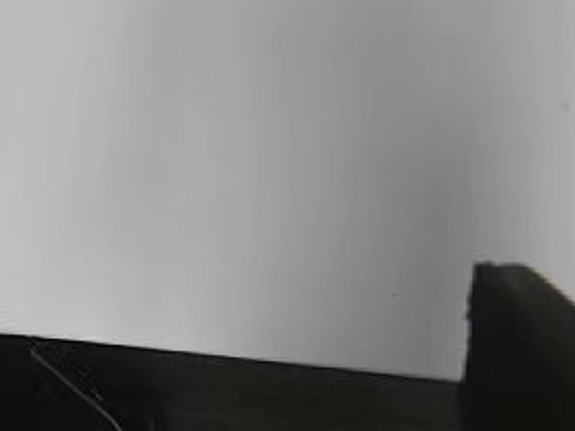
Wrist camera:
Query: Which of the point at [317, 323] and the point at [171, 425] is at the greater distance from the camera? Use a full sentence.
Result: Of the point at [317, 323] and the point at [171, 425], the more distant from the viewpoint is the point at [171, 425].
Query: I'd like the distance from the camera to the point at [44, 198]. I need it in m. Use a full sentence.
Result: Seen from the camera, the point at [44, 198] lies at a depth of 0.304 meters.
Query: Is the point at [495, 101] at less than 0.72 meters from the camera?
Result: Yes.
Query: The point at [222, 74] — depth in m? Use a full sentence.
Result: Judging by eye, the point at [222, 74] is 0.307 meters from the camera.
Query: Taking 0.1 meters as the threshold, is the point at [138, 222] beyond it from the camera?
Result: Yes.
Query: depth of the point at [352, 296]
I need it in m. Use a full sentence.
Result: From the lens, the point at [352, 296] is about 0.313 meters away.
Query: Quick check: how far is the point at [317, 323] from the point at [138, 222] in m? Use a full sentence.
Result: The estimated distance from the point at [138, 222] to the point at [317, 323] is 0.063 meters.
